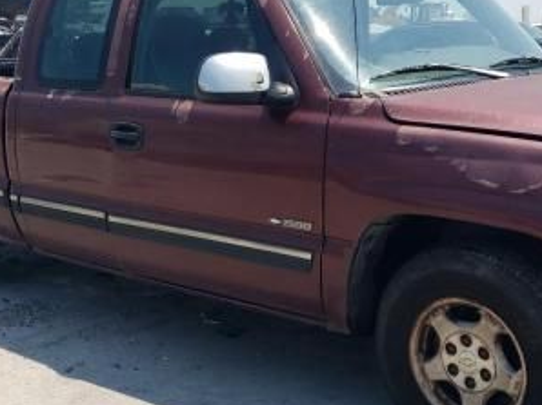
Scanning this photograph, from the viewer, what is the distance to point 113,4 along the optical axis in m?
4.70

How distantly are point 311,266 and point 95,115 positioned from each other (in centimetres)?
143

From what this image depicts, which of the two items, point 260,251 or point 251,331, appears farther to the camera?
point 251,331

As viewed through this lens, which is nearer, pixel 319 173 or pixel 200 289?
pixel 319 173

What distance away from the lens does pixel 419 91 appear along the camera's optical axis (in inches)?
148

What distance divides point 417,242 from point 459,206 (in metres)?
0.46

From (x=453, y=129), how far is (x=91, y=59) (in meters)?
2.11

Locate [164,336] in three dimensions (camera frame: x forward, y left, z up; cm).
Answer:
(507, 55, -71)

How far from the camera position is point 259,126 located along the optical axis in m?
3.92

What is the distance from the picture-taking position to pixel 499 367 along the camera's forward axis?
3.35m

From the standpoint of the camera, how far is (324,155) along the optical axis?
3.70 meters

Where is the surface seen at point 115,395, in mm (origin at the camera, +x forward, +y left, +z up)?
(4340, 691, -863)

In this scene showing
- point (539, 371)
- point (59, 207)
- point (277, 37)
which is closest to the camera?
point (539, 371)

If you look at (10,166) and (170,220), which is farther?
(10,166)

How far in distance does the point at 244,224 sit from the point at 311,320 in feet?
1.62

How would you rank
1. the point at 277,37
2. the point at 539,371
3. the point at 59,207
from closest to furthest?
the point at 539,371 < the point at 277,37 < the point at 59,207

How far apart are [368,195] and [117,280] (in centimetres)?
303

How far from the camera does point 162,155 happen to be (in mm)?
4319

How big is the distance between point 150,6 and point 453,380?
7.40ft

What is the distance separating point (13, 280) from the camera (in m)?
6.36

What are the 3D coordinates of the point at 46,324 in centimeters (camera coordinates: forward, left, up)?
(540, 123, -67)

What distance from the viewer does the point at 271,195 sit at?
3922mm

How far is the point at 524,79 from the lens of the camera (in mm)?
4043
